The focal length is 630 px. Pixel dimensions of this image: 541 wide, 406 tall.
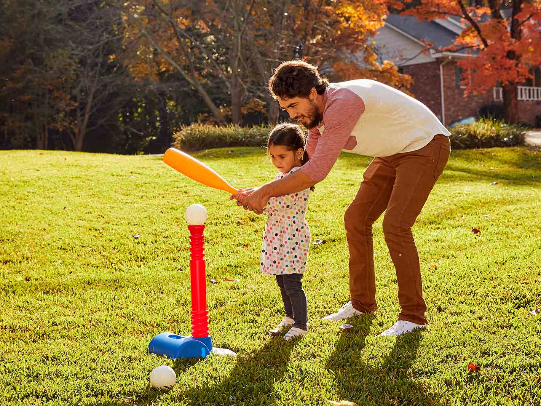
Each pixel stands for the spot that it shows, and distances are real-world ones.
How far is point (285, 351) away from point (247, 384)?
0.54 metres

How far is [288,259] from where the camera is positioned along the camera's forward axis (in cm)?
396

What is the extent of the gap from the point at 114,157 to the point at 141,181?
178 inches

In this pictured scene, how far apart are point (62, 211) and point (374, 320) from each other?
5.26 m

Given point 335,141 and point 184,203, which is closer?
point 335,141

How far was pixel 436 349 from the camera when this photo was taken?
372 centimetres

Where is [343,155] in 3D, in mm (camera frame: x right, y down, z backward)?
(1659, -1078, -14267)

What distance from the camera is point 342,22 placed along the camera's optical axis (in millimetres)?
19364

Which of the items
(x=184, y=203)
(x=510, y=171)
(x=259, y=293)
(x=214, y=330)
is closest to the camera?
(x=214, y=330)

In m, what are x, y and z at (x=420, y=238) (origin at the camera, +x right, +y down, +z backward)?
(1.67, 0.40, -7.04)

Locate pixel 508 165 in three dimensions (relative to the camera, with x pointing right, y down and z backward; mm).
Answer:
(4800, -756, -12656)

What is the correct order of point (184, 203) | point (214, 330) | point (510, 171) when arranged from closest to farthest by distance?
point (214, 330) < point (184, 203) < point (510, 171)

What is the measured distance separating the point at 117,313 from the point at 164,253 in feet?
6.36

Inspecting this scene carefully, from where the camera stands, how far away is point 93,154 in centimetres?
1498

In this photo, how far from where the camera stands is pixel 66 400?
3213 millimetres

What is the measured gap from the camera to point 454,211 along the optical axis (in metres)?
8.24

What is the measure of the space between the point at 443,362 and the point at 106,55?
74.4ft

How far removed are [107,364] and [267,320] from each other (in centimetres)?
127

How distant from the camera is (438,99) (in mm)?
27917

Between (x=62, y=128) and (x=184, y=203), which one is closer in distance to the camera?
(x=184, y=203)

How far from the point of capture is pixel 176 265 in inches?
254

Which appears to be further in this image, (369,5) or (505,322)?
(369,5)

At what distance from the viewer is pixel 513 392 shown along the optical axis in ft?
10.1
